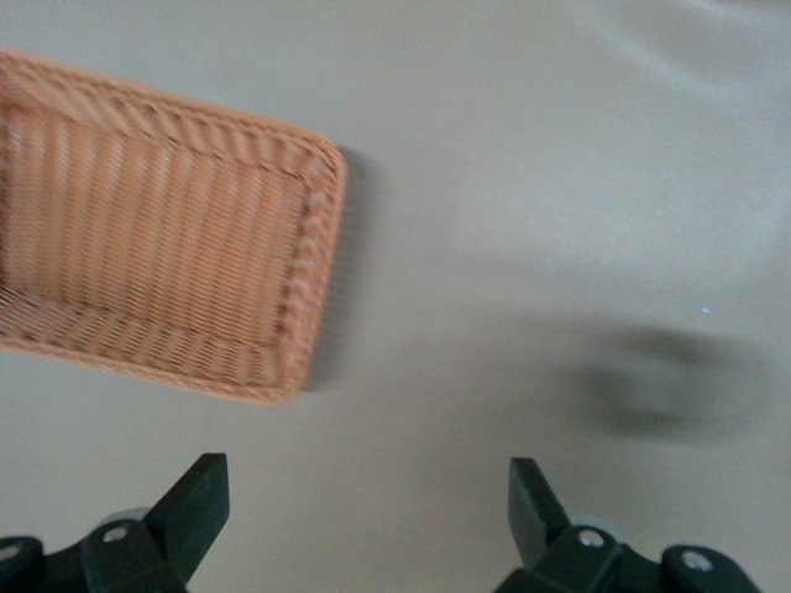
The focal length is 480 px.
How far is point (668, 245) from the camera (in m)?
0.494
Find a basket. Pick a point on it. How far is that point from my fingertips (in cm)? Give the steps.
Where the fingertips would meet: pixel (369, 482), depth ≈ 16.4 cm
Basket: pixel (324, 247), depth ≈ 41.2 cm
Ahead = object depth - fingertip depth = 41.2 - 16.4 = 24.8 cm
Right of the fingertips ≈ -5.4 cm
Down from the fingertips ≈ -10.9 cm
Straight-line distance = √(ahead² + right² + down²) = √(24.8² + (-5.4)² + (-10.9)²) = 27.6 cm
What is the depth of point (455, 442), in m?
0.522
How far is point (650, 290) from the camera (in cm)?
50.2
